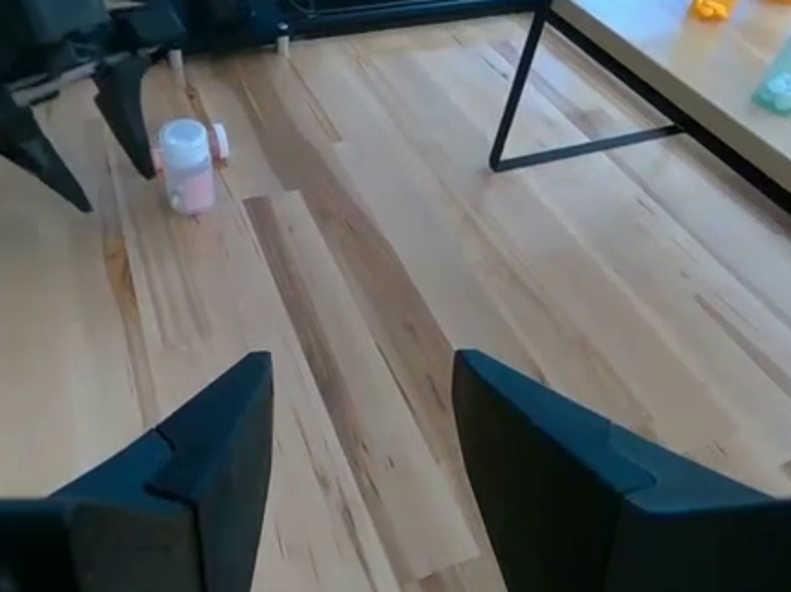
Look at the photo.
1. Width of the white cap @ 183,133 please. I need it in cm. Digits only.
3.2
